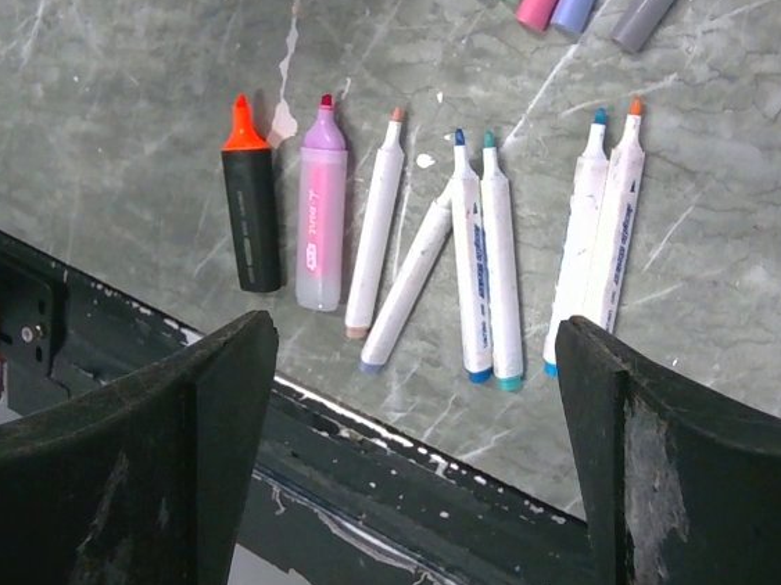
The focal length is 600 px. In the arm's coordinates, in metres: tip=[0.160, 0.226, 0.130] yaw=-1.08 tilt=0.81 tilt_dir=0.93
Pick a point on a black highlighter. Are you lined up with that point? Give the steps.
Black highlighter: pixel (249, 210)
Where the gripper would land if lowered vertically: (545, 259)
Offset right in the picture ≈ -0.147 m
Offset up in the picture ≈ 0.018 m
Picture right, in the arm's axes = (cos(yaw), sin(yaw)) = (cos(-1.08), sin(-1.08)) = (0.471, -0.882)
Picture up, in the arm's axes = (-sin(yaw), cos(yaw)) = (0.882, 0.471)
Move = offset right × picture right + offset up × picture up = -0.147 × (0.471, -0.882) + 0.018 × (0.882, 0.471) = (-0.053, 0.138) m
Target = tip + move = (0.160, 0.226) + (-0.053, 0.138) = (0.107, 0.364) m
Length of the move = √((-0.053)² + 0.138²) = 0.148 m
Lined up (within 0.02 m)? 0.148 ≥ 0.02, so no
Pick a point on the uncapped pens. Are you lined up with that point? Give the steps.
Uncapped pens: pixel (486, 259)
Where the gripper would land if lowered vertically: (545, 259)
Offset right in the picture ≈ -0.024 m
Offset up in the picture ≈ -0.001 m
Picture right, in the arm's axes = (cos(yaw), sin(yaw)) = (cos(-1.08), sin(-1.08)) = (0.471, -0.882)
Picture up, in the arm's axes = (-sin(yaw), cos(yaw)) = (0.882, 0.471)
Move = offset right × picture right + offset up × picture up = -0.024 × (0.471, -0.882) + (-0.001) × (0.882, 0.471) = (-0.012, 0.021) m
Target = tip + move = (0.160, 0.226) + (-0.012, 0.021) = (0.148, 0.247) m
Length of the move = √((-0.012)² + 0.021²) = 0.024 m
Lined up (within 0.02 m)? 0.024 ≥ 0.02, so no
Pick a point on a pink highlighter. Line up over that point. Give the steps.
Pink highlighter: pixel (321, 210)
Where the gripper would land if lowered vertically: (545, 259)
Offset right in the picture ≈ -0.104 m
Offset up in the picture ≈ 0.019 m
Picture right, in the arm's axes = (cos(yaw), sin(yaw)) = (cos(-1.08), sin(-1.08)) = (0.471, -0.882)
Picture up, in the arm's axes = (-sin(yaw), cos(yaw)) = (0.882, 0.471)
Move = offset right × picture right + offset up × picture up = -0.104 × (0.471, -0.882) + 0.019 × (0.882, 0.471) = (-0.032, 0.101) m
Target = tip + move = (0.160, 0.226) + (-0.032, 0.101) = (0.128, 0.327) m
Length of the move = √((-0.032)² + 0.101²) = 0.106 m
Lined up to begin with (within 0.02 m)? 0.106 ≥ 0.02, so no
